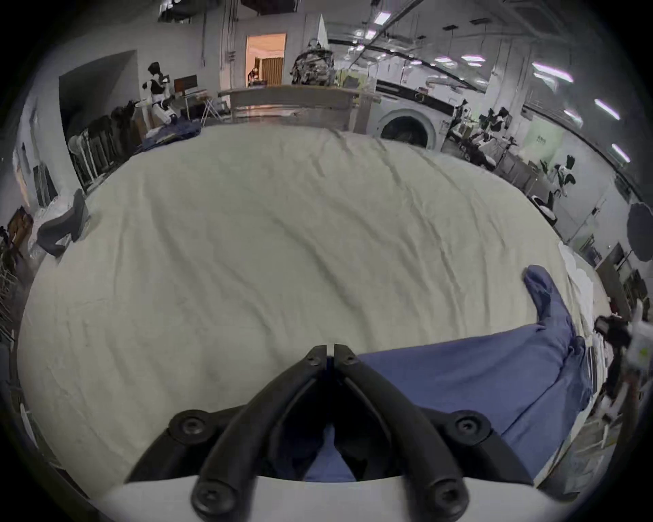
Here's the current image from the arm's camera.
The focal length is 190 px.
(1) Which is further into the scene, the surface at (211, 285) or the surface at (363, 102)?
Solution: The surface at (363, 102)
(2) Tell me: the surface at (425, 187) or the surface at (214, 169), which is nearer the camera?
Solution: The surface at (214, 169)
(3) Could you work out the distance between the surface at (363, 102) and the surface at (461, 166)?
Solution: 716 millimetres
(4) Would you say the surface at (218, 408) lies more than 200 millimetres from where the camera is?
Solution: Nope
